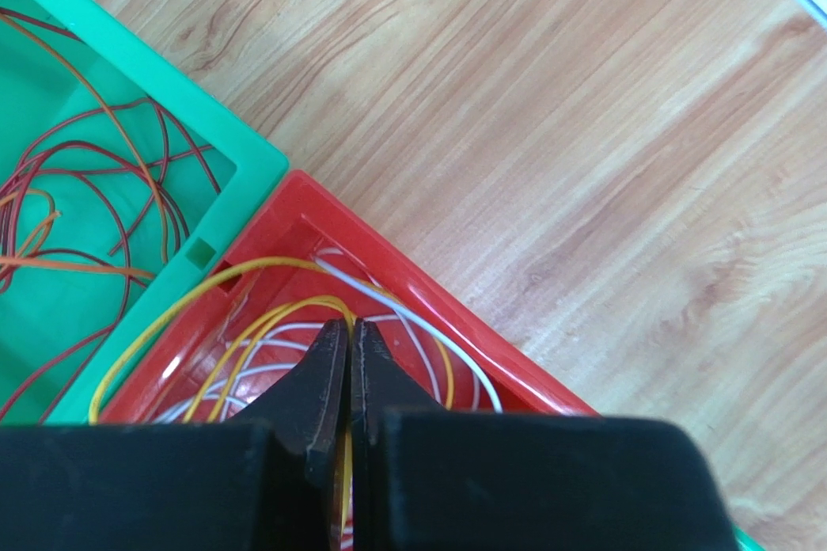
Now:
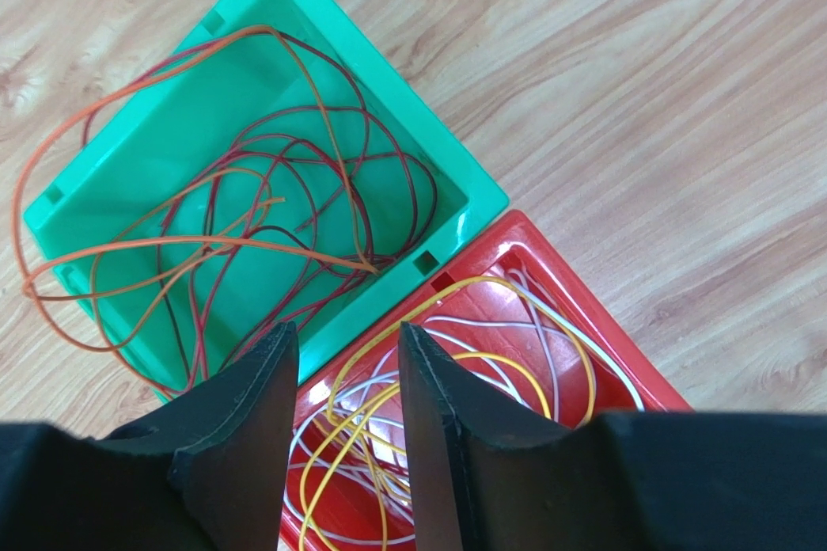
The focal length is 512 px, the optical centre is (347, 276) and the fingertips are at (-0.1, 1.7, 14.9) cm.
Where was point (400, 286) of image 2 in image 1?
[175, 286]
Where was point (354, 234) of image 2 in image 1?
[163, 243]
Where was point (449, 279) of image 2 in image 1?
[231, 269]
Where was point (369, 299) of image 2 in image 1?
[142, 309]
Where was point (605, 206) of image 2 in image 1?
[449, 169]
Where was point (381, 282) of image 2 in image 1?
[153, 286]
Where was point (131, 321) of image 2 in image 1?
out of view
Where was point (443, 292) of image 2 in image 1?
[227, 286]
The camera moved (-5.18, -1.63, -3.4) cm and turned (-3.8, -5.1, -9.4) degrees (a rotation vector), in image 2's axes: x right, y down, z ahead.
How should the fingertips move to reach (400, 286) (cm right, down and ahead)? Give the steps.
Match in image 1: (175, 286)
Lens distortion: small
Without the rotation = (175, 286) rotated by (3.8, 5.1, 9.4) degrees = (227, 228)
Shift in x = 227 - 400 = -173 px
Pixels from centre = 227 - 347 = -120 px
Depth = (focal length * move right - pixels from centre * move ahead) / shift = (512 * (-5.18) - (-120) * (-3.4)) / (-173) = (-2652.16 - 408) / (-173) = -3060.16 / (-173) = 17.7 cm
Right of the camera = (x - centre x) * depth / focal length = (400 - 347) * 17.7 / 512 = 1.8 cm
Down from the camera = (y - centre y) * depth / focal length = (286 - 276) * 17.7 / 512 = 0.3 cm
Offset = (right, down, depth) - fingertips = (1.8, 0.3, 17.7) - (-0.1, 1.7, 14.9) = (1.9, -1.4, 2.8) cm
Between the fingers? no
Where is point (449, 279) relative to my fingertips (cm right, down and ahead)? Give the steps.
Match in image 1: (231, 269)
Lens distortion: small
Without the rotation = (231, 269) rotated by (3.8, 5.1, 9.4) degrees = (283, 220)
Shift in x = 283 - 449 = -166 px
Pixels from centre = 283 - 347 = -64 px
Depth = (focal length * move right - pixels from centre * move ahead) / shift = (512 * (-5.18) - (-64) * (-3.4)) / (-166) = (-2652.16 - 217.6) / (-166) = -2869.76 / (-166) = 17.3 cm
Right of the camera = (x - centre x) * depth / focal length = (449 - 347) * 17.3 / 512 = 3.4 cm
Down from the camera = (y - centre y) * depth / focal length = (279 - 276) * 17.3 / 512 = 0.1 cm
Offset = (right, down, depth) - fingertips = (3.4, 0.1, 17.3) - (-0.1, 1.7, 14.9) = (3.5, -1.6, 2.4) cm
Between the fingers? no
